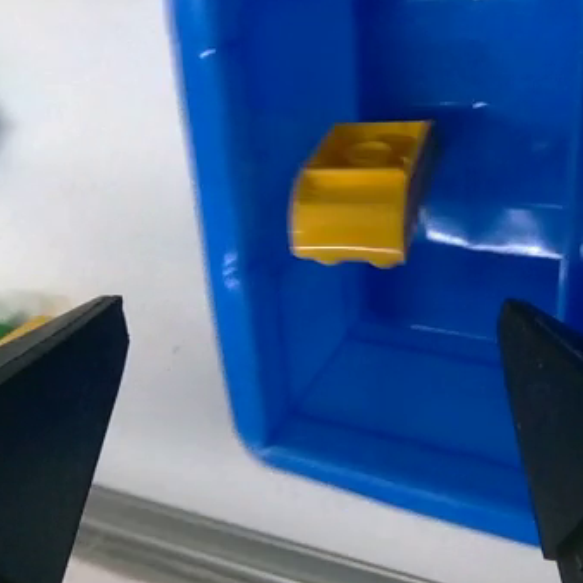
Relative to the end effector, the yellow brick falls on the right.
